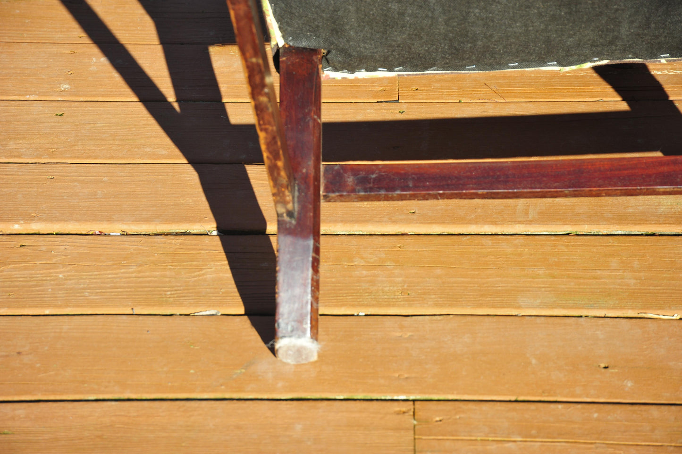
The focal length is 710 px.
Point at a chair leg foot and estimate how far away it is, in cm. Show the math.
Pixel: (305, 206)
Opposite edges: (297, 362), (302, 48)
Apparent size = √((302 − 297)² + (362 − 48)²) = 314 px
Real size ≈ 31.0 cm
Depth = focal length × real size / apparent size = 710 × 31.0 / 314 = 70.1 cm
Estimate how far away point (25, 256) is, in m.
0.82
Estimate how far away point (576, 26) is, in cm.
77.6
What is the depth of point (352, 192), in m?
0.71
